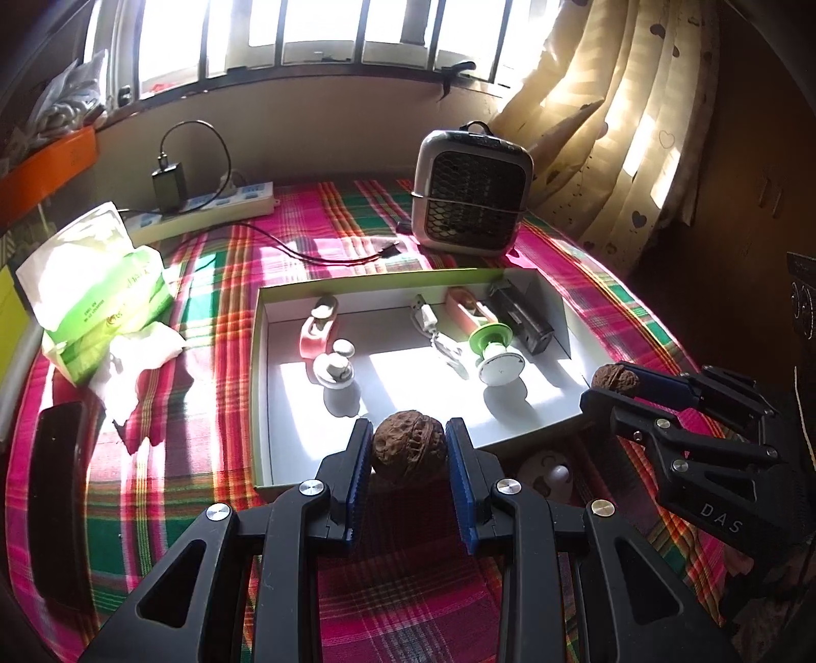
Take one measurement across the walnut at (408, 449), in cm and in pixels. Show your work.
Real size ≈ 2.8 cm
Endpoints: (403, 410), (413, 484)
Size in pixels = √((413 − 403)² + (484 − 410)²) = 75 px
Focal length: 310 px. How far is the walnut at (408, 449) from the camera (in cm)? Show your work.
Distance = focal length × real size ÷ size in pixels = 310 × 2.8 ÷ 75 = 11.6 cm
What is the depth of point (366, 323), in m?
0.243
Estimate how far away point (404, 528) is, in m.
0.146
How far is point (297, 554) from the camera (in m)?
0.055
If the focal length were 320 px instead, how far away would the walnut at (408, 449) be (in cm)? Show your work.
Distance = focal length × real size ÷ size in pixels = 320 × 2.8 ÷ 75 = 11.9 cm
